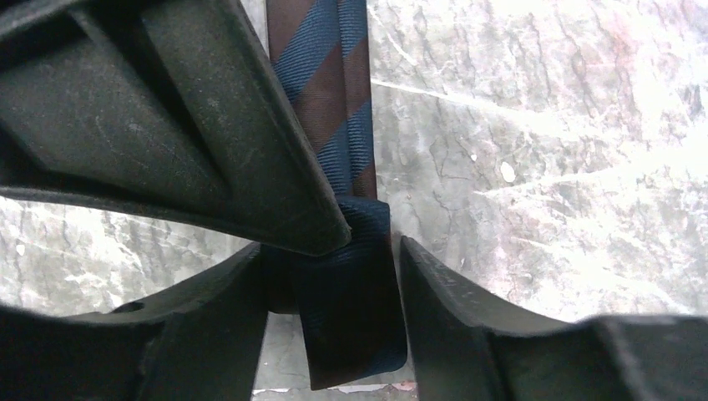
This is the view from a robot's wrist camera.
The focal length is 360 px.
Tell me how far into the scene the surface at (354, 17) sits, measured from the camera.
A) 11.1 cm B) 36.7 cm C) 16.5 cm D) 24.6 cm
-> C
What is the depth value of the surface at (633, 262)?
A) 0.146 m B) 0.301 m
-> A
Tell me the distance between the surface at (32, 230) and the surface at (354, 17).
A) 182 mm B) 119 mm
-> A
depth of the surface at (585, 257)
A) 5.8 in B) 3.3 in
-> A
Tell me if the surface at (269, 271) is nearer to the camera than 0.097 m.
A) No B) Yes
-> A
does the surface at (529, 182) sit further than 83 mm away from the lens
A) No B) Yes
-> B
